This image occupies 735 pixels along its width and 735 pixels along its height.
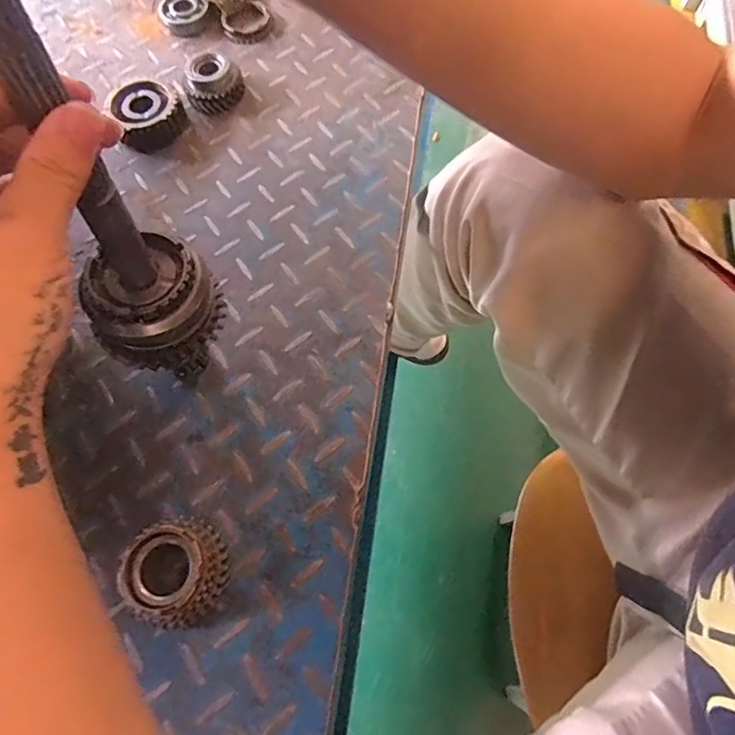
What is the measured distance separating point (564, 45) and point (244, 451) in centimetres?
29.9

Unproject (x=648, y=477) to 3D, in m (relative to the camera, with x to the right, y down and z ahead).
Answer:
(0.241, 0.094, 0.437)

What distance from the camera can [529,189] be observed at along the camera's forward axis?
0.34 m

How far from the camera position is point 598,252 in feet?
1.12

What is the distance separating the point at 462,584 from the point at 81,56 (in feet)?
3.21

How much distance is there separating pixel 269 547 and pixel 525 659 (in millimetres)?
348

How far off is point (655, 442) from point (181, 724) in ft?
1.29

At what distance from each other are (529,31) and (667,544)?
0.40 m

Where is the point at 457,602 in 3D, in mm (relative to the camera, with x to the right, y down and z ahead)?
(169, 441, 957)

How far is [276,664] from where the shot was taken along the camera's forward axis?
0.990ft

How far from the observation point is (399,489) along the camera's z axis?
99.3 centimetres

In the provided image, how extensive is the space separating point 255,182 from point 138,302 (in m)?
0.21

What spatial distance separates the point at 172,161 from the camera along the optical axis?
18.48 inches

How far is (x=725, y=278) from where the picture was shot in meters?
0.38

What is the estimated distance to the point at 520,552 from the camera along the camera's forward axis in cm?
58.0

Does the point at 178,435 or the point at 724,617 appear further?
the point at 178,435

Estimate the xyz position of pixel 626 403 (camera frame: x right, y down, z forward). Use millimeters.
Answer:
(206, 28, 406)

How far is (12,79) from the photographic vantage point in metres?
0.18

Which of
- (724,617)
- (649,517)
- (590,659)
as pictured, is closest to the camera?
(724,617)

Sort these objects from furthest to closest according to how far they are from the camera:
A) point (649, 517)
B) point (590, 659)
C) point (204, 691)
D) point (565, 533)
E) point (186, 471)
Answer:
point (565, 533), point (590, 659), point (649, 517), point (186, 471), point (204, 691)

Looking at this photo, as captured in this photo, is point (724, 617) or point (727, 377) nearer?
point (724, 617)

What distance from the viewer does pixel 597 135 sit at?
27.7 centimetres
